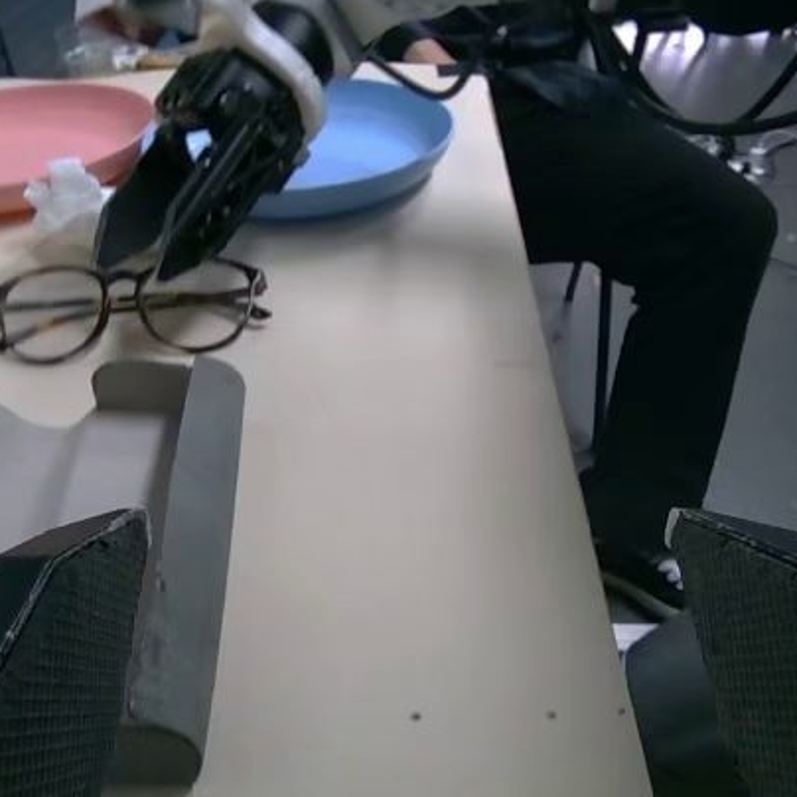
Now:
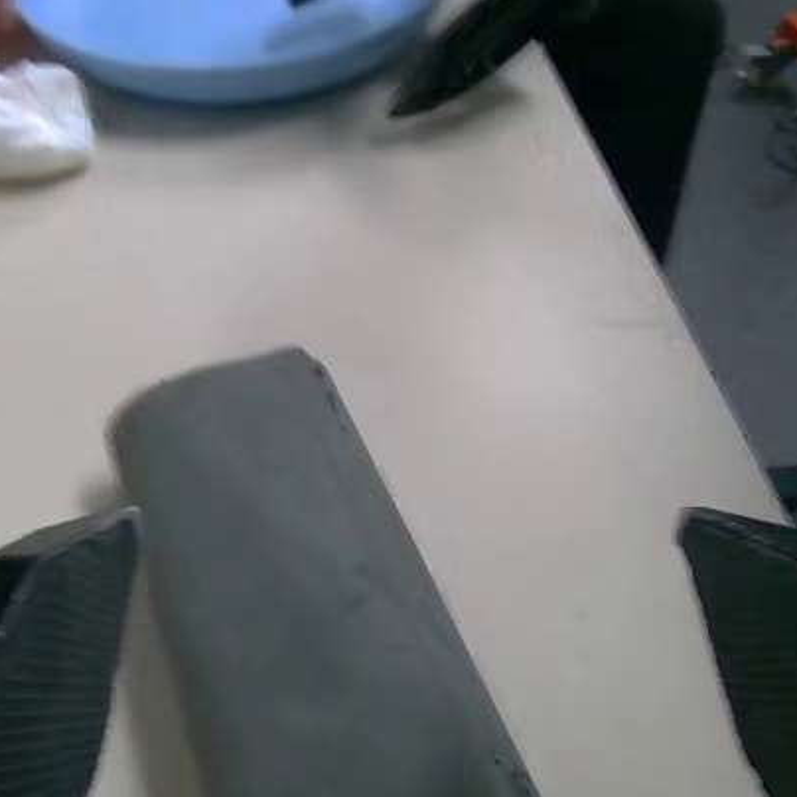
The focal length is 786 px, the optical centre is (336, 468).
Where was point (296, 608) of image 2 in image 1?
[197, 459]
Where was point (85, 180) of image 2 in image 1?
hidden
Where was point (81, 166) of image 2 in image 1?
hidden
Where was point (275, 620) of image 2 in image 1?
[182, 463]
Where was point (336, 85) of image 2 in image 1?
[351, 212]
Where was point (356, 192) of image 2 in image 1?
[343, 276]
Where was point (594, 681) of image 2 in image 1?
[401, 556]
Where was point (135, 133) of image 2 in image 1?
hidden
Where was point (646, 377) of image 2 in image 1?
[509, 396]
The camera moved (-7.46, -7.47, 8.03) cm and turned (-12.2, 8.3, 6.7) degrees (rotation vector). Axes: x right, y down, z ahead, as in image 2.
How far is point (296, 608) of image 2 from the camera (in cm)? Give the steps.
In image 1: (197, 459)
Lens distortion: small
Corrected for the turn = (197, 459) rotated by (12.2, -8.3, -6.7) degrees = (60, 310)
Shift in y = 310 - 608 = -298 px
Pixels from centre = 310 - 468 = -158 px
Depth = (focal length * move down - pixels from centre * move ahead) / shift = (786 * (-7.47) - (-158) * 8.03) / (-298) = (-5871.42 - (-1268.74)) / (-298) = -4602.68 / (-298) = 15.4 cm
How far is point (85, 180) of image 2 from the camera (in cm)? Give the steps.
In image 1: hidden, so can't triangulate
Estimated depth: about 28.9 cm
